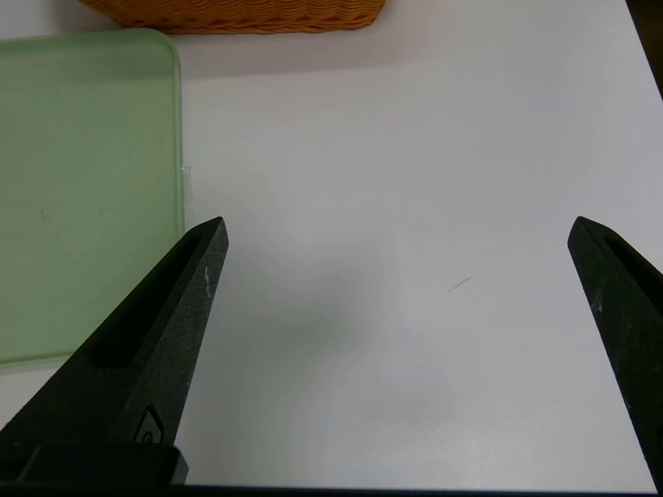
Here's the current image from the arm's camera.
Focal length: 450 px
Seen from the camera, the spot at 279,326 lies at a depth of 32cm.
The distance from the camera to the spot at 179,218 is 34cm.
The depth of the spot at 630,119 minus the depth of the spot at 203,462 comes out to 7cm.
